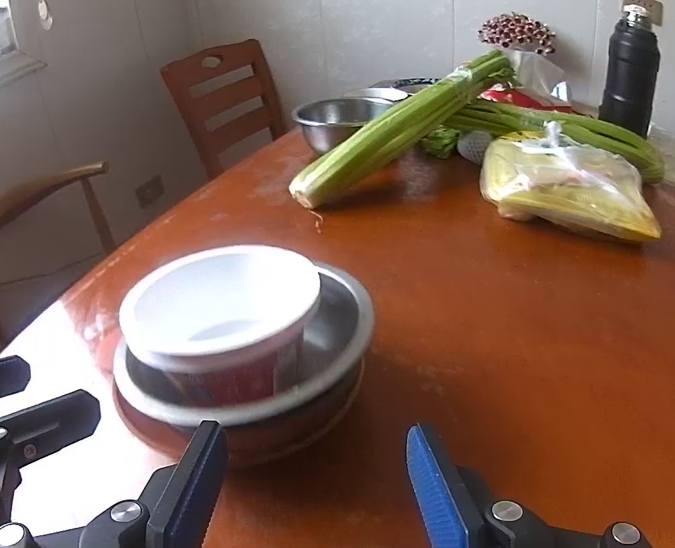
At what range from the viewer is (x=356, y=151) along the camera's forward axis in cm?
44.5

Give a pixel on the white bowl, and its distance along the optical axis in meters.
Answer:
(221, 300), 0.238 meters

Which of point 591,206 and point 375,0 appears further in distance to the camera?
point 375,0

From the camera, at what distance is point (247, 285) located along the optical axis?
0.24 metres

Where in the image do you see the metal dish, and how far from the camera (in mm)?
(349, 307), 224 mm

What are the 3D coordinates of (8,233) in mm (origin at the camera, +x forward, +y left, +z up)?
(775, 792, 127)

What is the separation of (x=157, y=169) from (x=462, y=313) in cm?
123.4

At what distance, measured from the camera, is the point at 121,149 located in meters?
1.10

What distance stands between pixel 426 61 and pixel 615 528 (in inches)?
48.39

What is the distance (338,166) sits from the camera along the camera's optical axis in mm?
441

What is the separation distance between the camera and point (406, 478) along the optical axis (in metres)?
0.21

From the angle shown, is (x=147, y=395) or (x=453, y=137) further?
(x=453, y=137)

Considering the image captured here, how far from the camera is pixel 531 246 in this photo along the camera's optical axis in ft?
1.29

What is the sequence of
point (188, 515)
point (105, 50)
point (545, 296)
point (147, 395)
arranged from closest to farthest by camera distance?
point (188, 515) < point (147, 395) < point (545, 296) < point (105, 50)

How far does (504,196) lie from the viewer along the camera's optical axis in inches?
15.92

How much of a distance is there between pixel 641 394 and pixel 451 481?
0.838 feet

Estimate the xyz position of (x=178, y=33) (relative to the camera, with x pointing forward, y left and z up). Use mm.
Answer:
(1179, 524, 840)

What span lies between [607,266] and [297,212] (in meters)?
0.34

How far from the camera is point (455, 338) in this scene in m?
0.30
